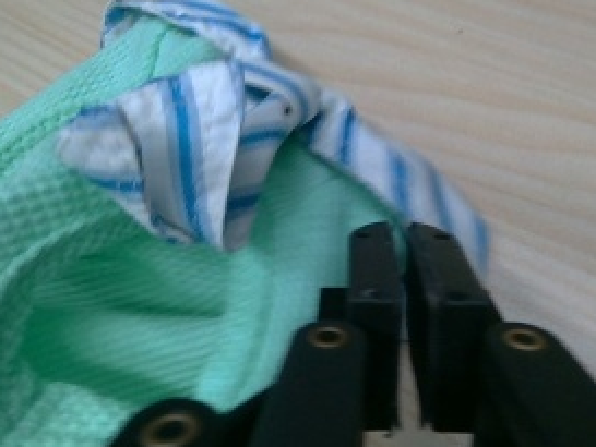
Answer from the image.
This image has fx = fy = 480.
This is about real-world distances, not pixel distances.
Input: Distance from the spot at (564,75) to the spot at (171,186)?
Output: Approx. 12.9 centimeters.
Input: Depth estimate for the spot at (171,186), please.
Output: Approx. 10.1 centimeters.
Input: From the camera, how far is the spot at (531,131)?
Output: Approx. 14.0 centimeters.
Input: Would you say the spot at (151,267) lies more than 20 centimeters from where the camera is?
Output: Nope.
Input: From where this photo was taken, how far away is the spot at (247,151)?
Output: Approx. 10.8 centimeters.
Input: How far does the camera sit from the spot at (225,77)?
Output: Approx. 10.5 centimeters.
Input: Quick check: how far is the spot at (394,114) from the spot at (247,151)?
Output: Approx. 6.4 centimeters.
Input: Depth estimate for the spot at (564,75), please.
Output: Approx. 14.7 centimeters.
